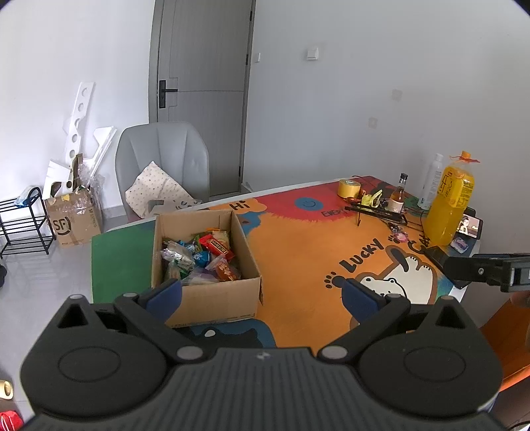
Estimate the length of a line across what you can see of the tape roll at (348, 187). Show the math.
Real size: about 7.6 cm
Opposite edges: (338, 186), (359, 191)
Size in the image = sqrt((359 - 338)^2 + (191 - 186)^2) = 22 px
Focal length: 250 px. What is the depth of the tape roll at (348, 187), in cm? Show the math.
Distance = focal length * real size / size in the image = 250 * 7.6 / 22 = 86.4 cm
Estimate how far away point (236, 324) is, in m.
0.38
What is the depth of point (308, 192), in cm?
86.1
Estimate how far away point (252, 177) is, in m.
2.27
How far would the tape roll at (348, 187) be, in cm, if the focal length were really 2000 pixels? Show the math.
Distance = focal length * real size / size in the image = 2000 * 7.6 / 22 = 690.9 cm
